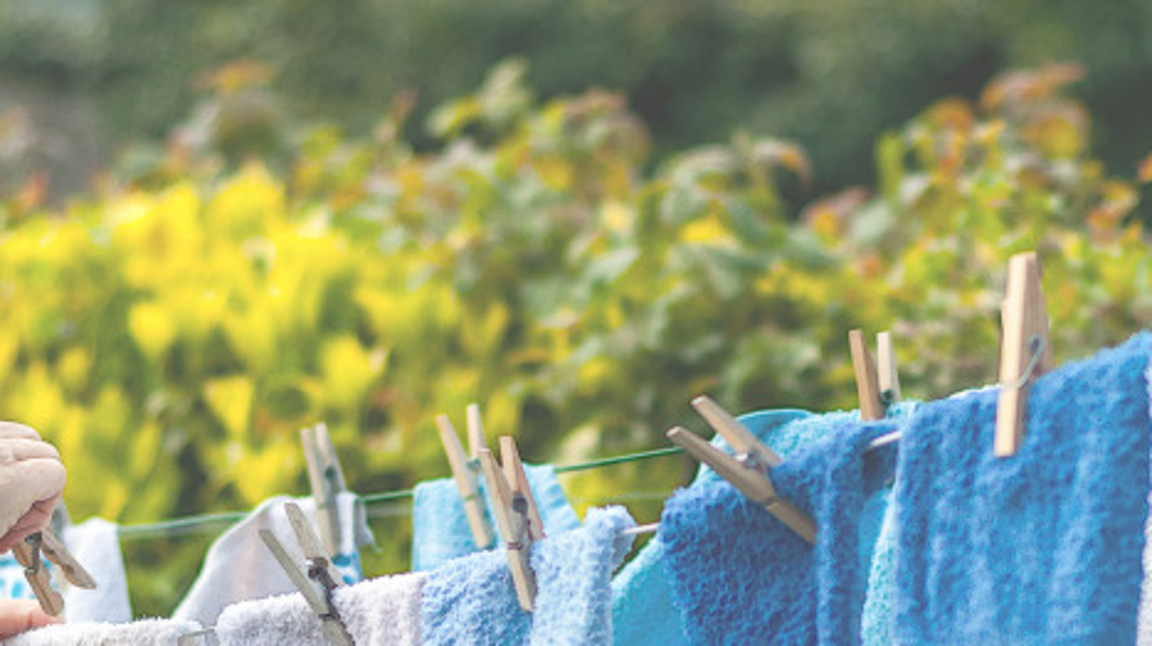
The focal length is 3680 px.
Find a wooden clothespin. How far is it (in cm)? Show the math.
Location: (1020, 351)
Edge pixels: (1007, 457), (1032, 250)
Span in the image = sqrt((1032 - 1007)^2 + (457 - 250)^2) = 209 px
Physical span: about 7.1 cm
Distance from the camera = focal length * physical span / span in the image = 3680 * 7.1 / 209 = 125.0 cm
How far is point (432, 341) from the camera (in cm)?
194.6
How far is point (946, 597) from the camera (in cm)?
126.1
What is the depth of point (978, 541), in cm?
125.6
